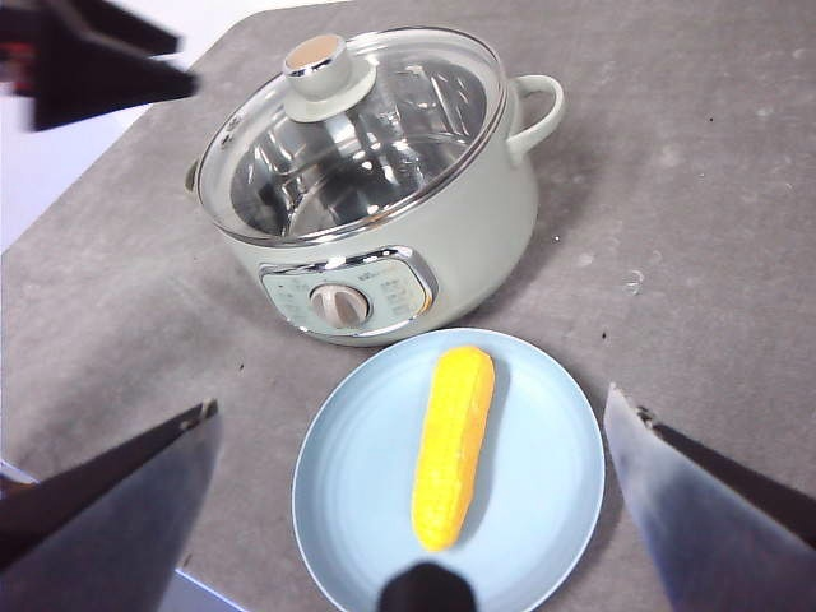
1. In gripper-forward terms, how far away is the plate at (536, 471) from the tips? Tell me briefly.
About 18 cm along the axis.
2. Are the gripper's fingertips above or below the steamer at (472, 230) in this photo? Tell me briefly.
The gripper's fingertips appear below the steamer at (472, 230) in the photo.
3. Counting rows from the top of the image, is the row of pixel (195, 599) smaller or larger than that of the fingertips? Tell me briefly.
The row number is larger for pixel (195, 599).
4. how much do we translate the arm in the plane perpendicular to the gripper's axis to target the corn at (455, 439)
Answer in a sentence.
You'd go 2 cm right and 13 cm down.
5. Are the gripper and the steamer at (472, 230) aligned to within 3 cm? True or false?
False.
